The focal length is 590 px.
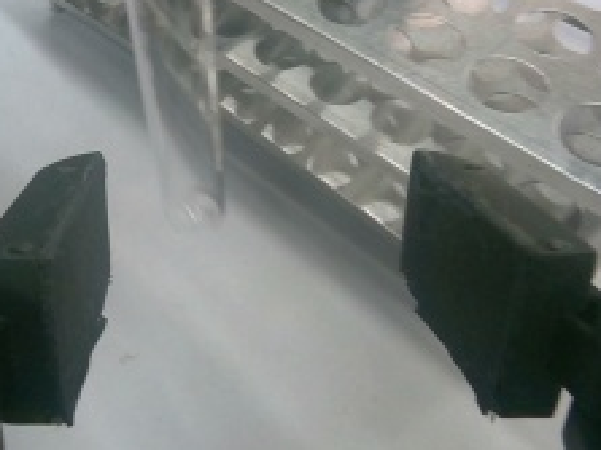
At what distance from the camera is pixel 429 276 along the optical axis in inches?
3.94

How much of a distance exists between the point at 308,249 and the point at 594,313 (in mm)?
129

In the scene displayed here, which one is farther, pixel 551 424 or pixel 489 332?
pixel 551 424

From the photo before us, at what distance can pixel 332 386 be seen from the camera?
18.0cm

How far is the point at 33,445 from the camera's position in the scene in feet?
0.53

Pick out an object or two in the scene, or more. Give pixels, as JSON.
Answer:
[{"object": "tube", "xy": [184, 133]}]

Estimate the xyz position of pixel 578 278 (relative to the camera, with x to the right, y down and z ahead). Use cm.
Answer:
(3.4, 0.7, 7.9)

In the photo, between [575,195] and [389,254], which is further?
[389,254]

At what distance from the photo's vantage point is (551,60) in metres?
0.15

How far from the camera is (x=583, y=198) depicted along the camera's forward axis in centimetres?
13.5

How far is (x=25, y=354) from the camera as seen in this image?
0.243ft

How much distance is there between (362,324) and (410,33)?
8.9 centimetres

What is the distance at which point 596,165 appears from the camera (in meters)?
0.14

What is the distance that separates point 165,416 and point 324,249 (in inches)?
2.97

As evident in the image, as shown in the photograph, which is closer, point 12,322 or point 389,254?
point 12,322

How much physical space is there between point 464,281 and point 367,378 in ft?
0.33

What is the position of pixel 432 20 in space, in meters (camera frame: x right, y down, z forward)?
(0.034, -0.054, 0.158)

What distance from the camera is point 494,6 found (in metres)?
0.16
